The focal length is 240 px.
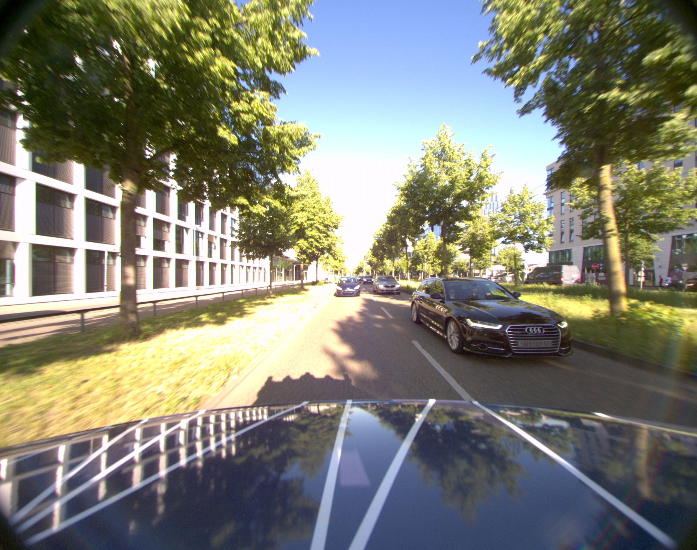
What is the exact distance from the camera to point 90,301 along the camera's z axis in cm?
1567

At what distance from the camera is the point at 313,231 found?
23.5 meters

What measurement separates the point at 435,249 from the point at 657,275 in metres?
29.3

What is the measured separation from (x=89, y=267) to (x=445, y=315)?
887 inches

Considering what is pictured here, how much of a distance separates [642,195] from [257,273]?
46047mm

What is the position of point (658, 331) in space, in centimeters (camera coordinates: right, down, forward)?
(598, 105, 475)

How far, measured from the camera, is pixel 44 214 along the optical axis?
551 inches

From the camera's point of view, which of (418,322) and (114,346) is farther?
(418,322)

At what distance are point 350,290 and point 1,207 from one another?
61.4 feet

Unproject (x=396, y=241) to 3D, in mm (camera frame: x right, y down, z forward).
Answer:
(5107, -3947, 26964)

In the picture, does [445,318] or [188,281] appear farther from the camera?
[188,281]

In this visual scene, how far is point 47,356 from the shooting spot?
486 cm

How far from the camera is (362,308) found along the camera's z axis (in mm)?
12090

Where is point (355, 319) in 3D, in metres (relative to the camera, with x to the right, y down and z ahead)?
(0.22, 1.56, 9.08)

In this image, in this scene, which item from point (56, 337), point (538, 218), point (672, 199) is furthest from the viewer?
point (538, 218)

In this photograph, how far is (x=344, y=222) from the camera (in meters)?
26.9

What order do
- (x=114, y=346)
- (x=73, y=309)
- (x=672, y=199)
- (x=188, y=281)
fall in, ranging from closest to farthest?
1. (x=114, y=346)
2. (x=73, y=309)
3. (x=672, y=199)
4. (x=188, y=281)

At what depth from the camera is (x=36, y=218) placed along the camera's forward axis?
13.4 m

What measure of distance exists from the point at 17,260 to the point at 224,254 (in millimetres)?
21130

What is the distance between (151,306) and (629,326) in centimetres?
1392

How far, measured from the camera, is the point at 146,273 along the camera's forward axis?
20894mm

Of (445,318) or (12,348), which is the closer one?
(445,318)

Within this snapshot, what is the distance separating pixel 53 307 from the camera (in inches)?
515
